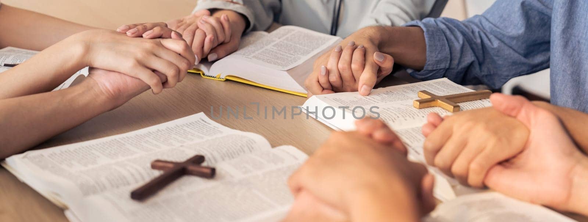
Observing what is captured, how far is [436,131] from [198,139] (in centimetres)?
35

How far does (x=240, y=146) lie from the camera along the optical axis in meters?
0.71

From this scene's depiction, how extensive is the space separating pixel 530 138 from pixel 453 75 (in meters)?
0.69

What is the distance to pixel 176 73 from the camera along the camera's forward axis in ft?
2.97

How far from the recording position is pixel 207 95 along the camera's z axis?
3.40 feet

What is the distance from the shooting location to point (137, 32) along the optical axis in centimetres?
94

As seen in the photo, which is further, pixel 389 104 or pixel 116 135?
pixel 389 104

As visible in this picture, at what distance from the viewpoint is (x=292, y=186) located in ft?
1.47

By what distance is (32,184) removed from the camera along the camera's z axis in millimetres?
614

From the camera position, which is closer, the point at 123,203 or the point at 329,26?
the point at 123,203

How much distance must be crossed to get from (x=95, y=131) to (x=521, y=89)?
1.37 metres

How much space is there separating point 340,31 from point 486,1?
84 cm

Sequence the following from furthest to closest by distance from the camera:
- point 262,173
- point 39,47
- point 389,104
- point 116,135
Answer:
1. point 39,47
2. point 389,104
3. point 116,135
4. point 262,173

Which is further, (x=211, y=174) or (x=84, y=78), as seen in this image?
(x=84, y=78)

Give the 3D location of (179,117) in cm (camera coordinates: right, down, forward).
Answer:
(-22, 1, 90)

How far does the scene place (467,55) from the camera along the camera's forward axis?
125 cm

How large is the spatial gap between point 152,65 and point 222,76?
0.27 metres

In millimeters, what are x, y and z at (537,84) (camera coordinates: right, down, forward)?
(797, -85, 1568)

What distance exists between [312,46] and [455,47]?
0.37m

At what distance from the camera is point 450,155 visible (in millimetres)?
601

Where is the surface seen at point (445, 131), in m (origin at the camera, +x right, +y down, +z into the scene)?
(0.20, 0.03, 0.63)

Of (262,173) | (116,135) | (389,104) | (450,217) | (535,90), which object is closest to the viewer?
(450,217)

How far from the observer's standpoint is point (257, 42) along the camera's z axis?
1352 millimetres
